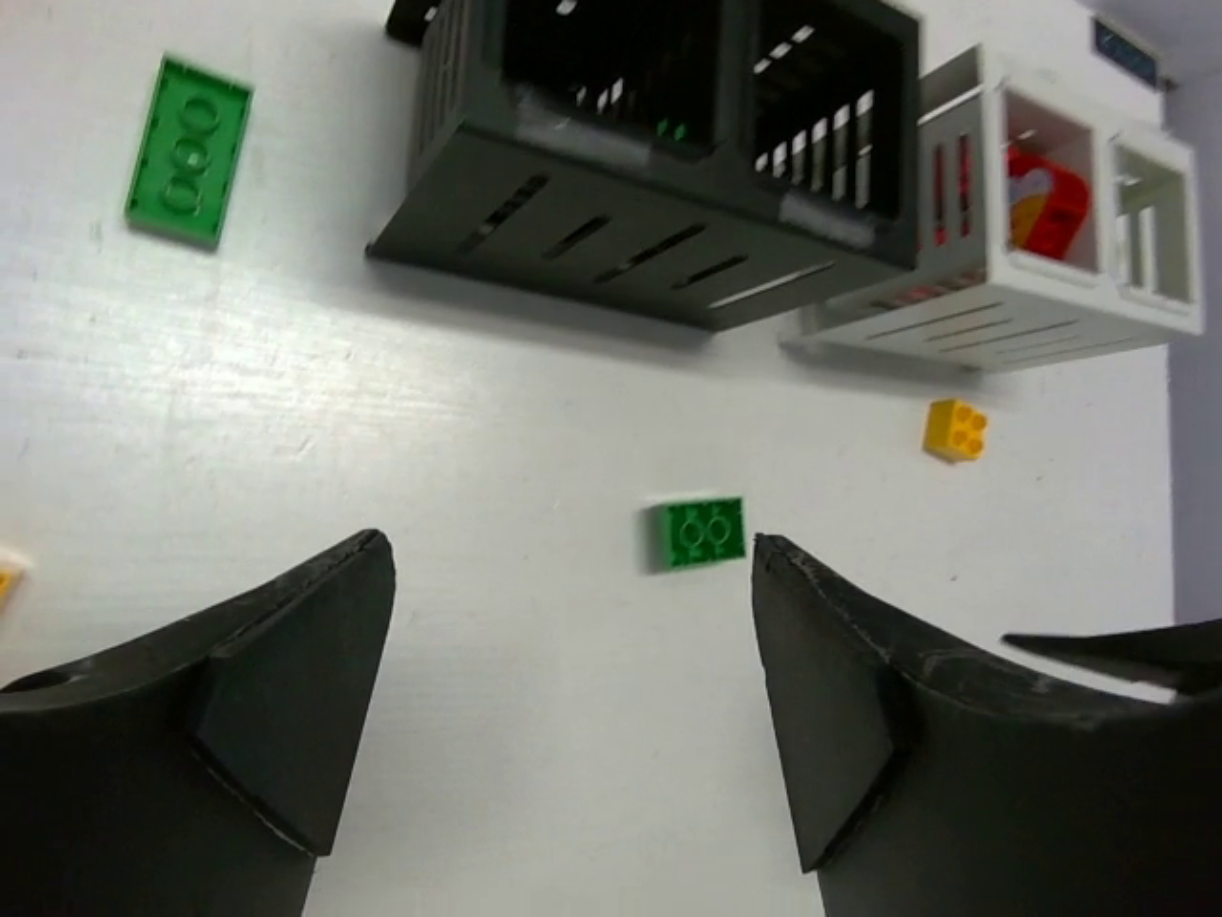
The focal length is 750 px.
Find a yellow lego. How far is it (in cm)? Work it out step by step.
Pixel: (957, 426)
Edges: (950, 461), (961, 400)
Size in pixels = sqrt((961 - 950)^2 + (461 - 400)^2) = 62 px
Physical size: about 3.9 cm
Depth = focal length * physical size / size in pixels = 750 * 3.9 / 62 = 47.2 cm
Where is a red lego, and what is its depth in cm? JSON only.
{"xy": [1039, 193], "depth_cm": 35.0}
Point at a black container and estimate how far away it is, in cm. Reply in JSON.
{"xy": [652, 134], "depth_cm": 23.4}
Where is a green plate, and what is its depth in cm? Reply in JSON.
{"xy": [191, 149], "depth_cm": 28.2}
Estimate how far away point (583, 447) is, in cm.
36.6
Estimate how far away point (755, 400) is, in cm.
41.9
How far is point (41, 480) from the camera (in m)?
0.262
